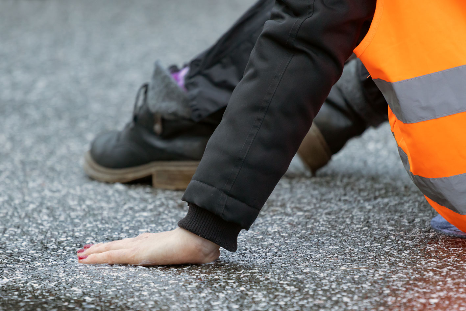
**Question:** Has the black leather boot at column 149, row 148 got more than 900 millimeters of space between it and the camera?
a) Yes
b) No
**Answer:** a) Yes

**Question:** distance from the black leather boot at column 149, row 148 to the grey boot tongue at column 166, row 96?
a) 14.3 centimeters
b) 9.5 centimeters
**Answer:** b) 9.5 centimeters

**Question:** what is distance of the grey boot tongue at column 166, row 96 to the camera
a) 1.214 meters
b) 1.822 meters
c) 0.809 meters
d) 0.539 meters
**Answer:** a) 1.214 meters

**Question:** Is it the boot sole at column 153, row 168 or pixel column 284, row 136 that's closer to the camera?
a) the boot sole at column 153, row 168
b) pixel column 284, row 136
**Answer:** b) pixel column 284, row 136

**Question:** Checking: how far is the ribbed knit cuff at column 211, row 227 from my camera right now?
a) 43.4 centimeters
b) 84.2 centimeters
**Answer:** b) 84.2 centimeters

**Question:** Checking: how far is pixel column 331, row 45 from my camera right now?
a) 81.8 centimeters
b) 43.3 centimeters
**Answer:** a) 81.8 centimeters

